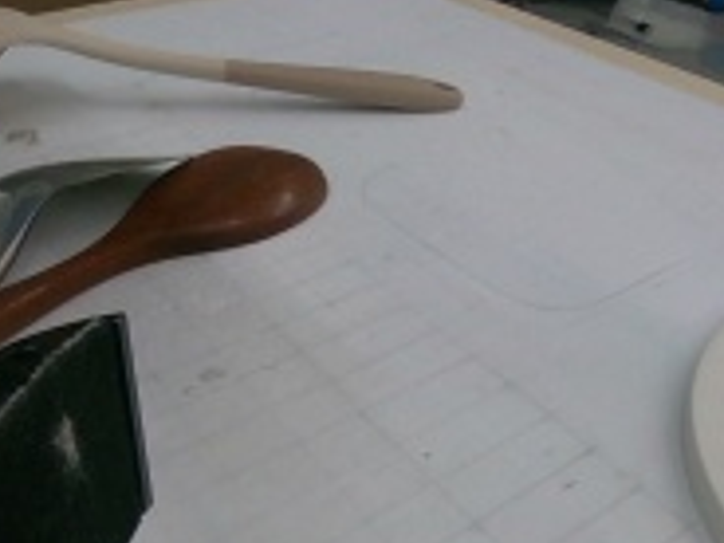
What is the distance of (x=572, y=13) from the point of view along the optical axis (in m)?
2.646

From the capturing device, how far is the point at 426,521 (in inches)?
9.47

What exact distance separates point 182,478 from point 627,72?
39.4 centimetres

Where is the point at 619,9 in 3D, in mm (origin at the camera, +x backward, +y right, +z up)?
(-2601, 800, 809)

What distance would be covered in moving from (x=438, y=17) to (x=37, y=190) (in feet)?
1.096

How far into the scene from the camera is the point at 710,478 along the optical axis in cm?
23.2

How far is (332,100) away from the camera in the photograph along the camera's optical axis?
0.486 metres

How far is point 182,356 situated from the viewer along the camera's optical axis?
0.310m

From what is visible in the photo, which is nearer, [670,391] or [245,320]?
[670,391]

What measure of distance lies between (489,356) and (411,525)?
0.263 ft

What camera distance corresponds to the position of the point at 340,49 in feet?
1.896

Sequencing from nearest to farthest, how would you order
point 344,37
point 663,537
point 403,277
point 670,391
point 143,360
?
point 663,537 → point 670,391 → point 143,360 → point 403,277 → point 344,37

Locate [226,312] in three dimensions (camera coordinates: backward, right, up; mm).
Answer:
(-331, -50, -16)

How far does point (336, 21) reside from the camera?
2.054 feet

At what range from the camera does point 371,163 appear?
1.424ft

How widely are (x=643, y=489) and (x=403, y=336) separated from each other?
0.344 ft

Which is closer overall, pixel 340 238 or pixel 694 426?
pixel 694 426

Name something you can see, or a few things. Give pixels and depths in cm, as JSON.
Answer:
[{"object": "metal spatula", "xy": [64, 182], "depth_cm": 42.2}, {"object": "dark wooden spoon", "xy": [151, 226], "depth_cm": 36.4}]
